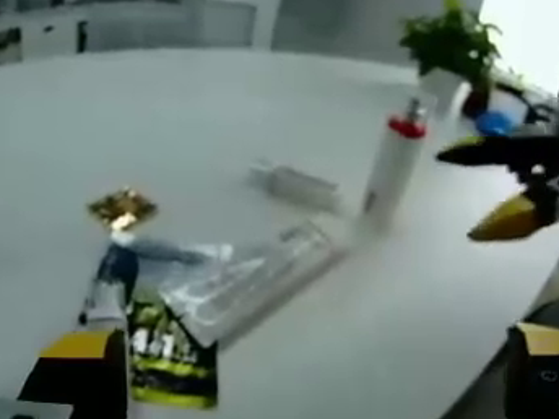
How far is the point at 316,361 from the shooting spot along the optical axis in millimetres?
243

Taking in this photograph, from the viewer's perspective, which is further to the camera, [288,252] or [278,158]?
[278,158]

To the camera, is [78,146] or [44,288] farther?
[78,146]

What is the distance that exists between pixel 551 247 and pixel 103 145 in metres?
0.703

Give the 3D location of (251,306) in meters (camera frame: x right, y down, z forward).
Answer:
(-0.022, 0.075, 0.260)

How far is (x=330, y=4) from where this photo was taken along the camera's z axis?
2837 millimetres

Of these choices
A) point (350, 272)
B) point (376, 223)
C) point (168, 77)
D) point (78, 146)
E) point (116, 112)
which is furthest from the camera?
point (168, 77)

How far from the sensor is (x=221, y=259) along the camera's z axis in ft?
1.035

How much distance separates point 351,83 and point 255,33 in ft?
7.145

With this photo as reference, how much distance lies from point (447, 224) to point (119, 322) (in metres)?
0.406

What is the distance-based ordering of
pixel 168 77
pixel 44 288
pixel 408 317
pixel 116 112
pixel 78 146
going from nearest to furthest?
pixel 44 288 < pixel 408 317 < pixel 78 146 < pixel 116 112 < pixel 168 77

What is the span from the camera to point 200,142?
502mm

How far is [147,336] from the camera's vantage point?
0.229 m

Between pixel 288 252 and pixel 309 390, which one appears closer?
pixel 309 390

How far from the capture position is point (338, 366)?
0.792ft

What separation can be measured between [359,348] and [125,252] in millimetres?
219

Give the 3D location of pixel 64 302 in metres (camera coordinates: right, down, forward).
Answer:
(-0.178, 0.079, 0.237)

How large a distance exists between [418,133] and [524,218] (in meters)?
0.165

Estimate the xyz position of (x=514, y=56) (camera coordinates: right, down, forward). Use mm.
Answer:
(1577, -1020, 1763)

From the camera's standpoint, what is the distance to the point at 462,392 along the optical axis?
0.736ft

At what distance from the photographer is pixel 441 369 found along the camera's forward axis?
243mm

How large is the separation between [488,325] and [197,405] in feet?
0.906

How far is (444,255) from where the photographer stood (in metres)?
0.372
